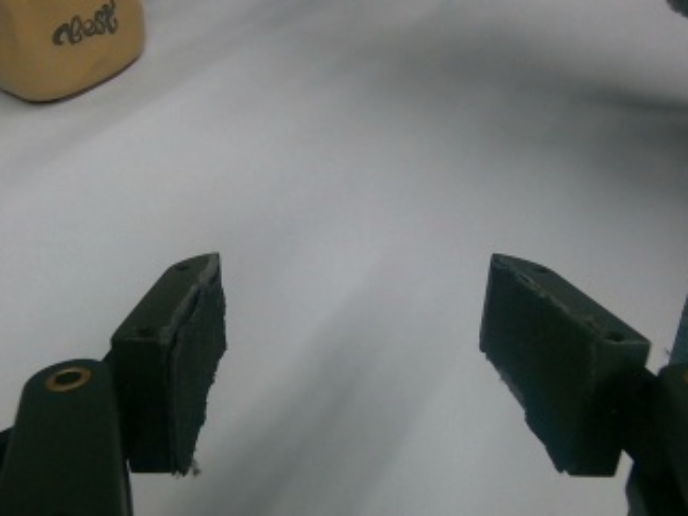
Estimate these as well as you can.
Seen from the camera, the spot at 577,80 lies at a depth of 12 in.
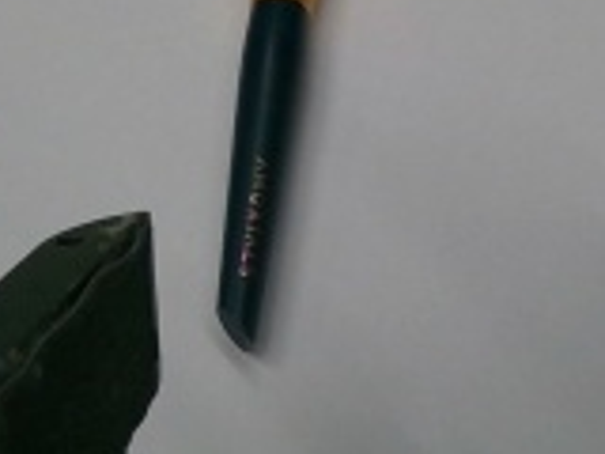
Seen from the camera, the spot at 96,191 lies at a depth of 8 in.
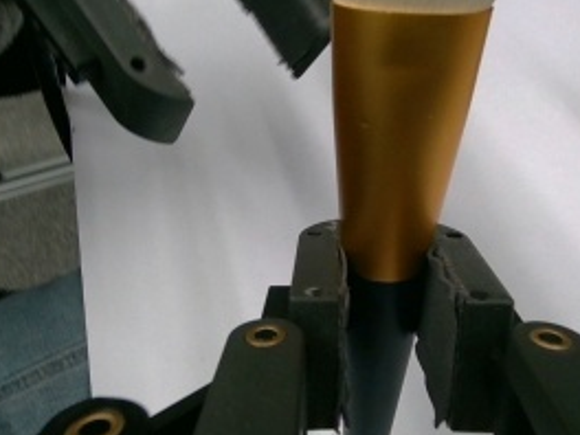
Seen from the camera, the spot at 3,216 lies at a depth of 39 in.
